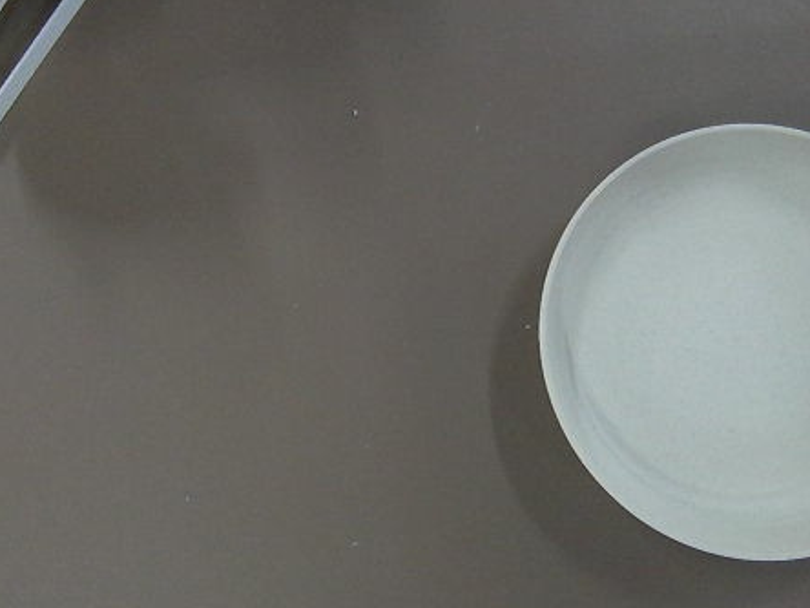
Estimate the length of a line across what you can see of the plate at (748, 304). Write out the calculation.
Real size ≈ 19.7 cm
Edge pixels: (748, 125), (748, 557)
Size in pixels = 557 - 125 = 432 px
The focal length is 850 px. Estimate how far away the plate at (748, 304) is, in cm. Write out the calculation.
Depth = focal length · real size / size in pixels = 850 · 19.7 / 432 = 38.8 cm
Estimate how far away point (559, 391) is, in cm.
38.6
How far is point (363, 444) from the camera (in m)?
0.402
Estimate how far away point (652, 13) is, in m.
0.421
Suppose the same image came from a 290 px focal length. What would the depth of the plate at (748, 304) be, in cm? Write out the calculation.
Depth = focal length · real size / size in pixels = 290 · 19.7 / 432 = 13.2 cm
